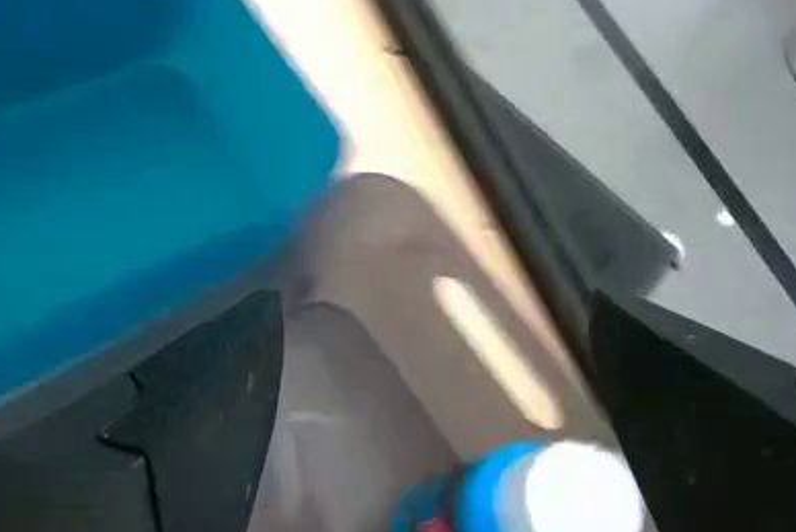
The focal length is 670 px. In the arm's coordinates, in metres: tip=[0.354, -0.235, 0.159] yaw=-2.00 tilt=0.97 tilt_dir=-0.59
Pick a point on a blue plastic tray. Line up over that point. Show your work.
Blue plastic tray: pixel (23, 144)
Spot straight below the gripper: (300, 491)
Gap right in the image ~ -0.124 m
Gap up in the image ~ 0.126 m
Image right, in the arm's axes = (cos(yaw), sin(yaw)) = (cos(-2.00), sin(-2.00)) = (-0.416, -0.909)
Image up, in the arm's axes = (-sin(yaw), cos(yaw)) = (0.909, -0.416)
Move = gap right * image right + gap up * image up = -0.124 * (-0.416, -0.909) + 0.126 * (0.909, -0.416) = (0.166, 0.060) m
Target = tip + move = (0.354, -0.235) + (0.166, 0.060) = (0.520, -0.175) m
Length of the move = sqrt(0.166**2 + 0.060**2) = 0.177 m
Lined up to begin with (within 0.02 m)? 0.177 >= 0.02, so no
